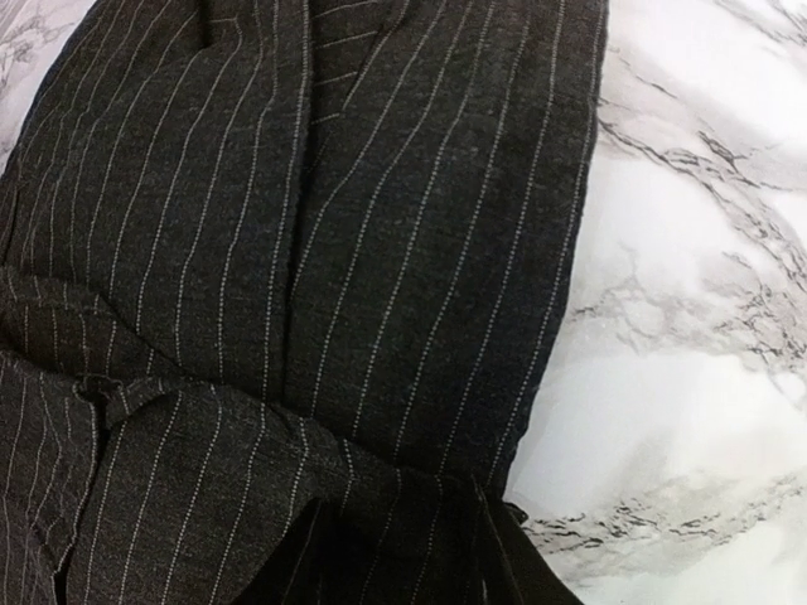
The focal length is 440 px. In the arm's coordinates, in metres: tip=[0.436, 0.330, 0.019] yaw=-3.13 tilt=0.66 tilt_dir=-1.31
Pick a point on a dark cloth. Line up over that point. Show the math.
Dark cloth: at (290, 232)
Where the gripper would land: (398, 519)
Offset right in the picture ≈ -0.025 m
Offset up in the picture ≈ 0.069 m
Picture right, in the arm's axes = (cos(yaw), sin(yaw)) = (cos(-3.13), sin(-3.13)) = (-1.000, -0.012)
Picture up, in the arm's axes = (-sin(yaw), cos(yaw)) = (0.012, -1.000)
Move = offset right · picture right + offset up · picture up = -0.025 · (-1.000, -0.012) + 0.069 · (0.012, -1.000) = (0.026, -0.069) m
Goal = tip + move = (0.436, 0.330) + (0.026, -0.069) = (0.462, 0.261) m
Distance to move = √(0.026² + (-0.069)²) = 0.074 m
Lined up before the move (within 0.02 m)? 0.074 ≥ 0.02, so no
